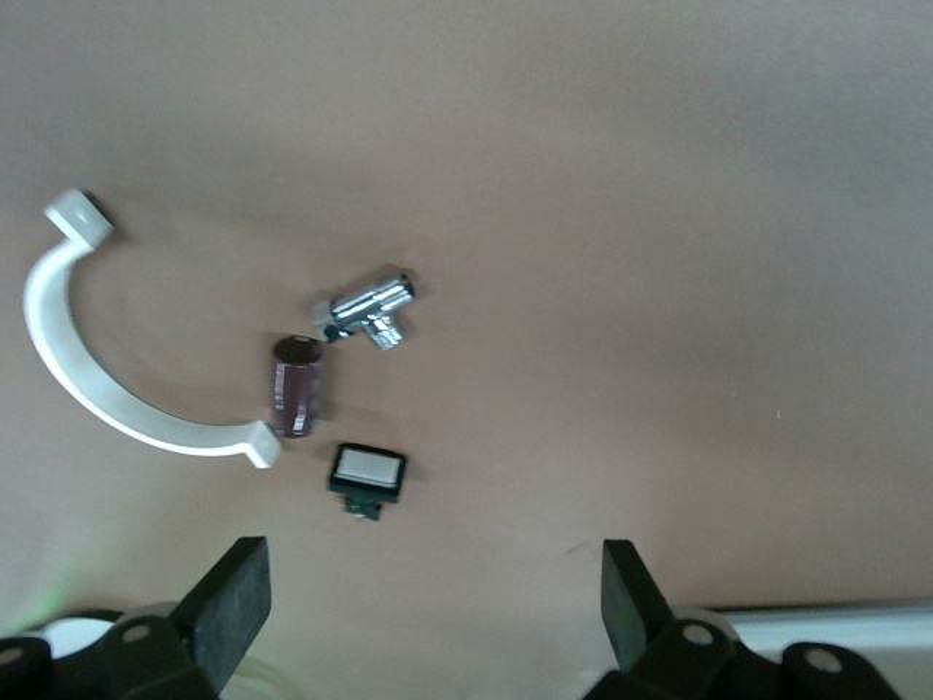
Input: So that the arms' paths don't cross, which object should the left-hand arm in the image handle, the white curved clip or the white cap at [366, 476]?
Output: the white curved clip
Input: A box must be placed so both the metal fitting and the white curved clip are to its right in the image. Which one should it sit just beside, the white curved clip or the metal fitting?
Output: the white curved clip
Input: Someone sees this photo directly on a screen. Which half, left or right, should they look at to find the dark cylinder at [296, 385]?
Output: left
